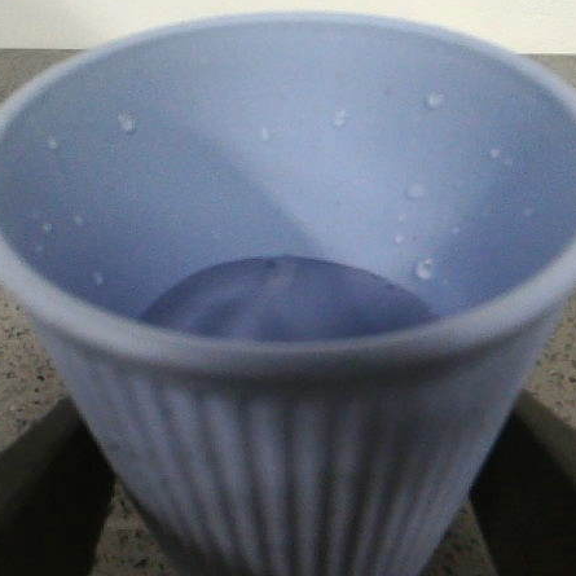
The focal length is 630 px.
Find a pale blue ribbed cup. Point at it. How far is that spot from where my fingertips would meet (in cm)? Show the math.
Where the fingertips would meet: at (302, 424), depth ≈ 11.7 cm
Pale blue ribbed cup: at (413, 154), depth ≈ 11.7 cm
Forward = object depth - fingertip depth = 11.7 - 11.7 = 0.0 cm
Right of the fingertips ≈ 2.1 cm
Down from the fingertips ≈ -5.0 cm
Distance = √(forward² + right² + down²) = √(0.0² + 2.1² + (-5.0)²) = 5.4 cm
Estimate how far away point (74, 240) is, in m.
0.101
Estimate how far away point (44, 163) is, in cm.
9.5
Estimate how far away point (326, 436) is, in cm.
6.4
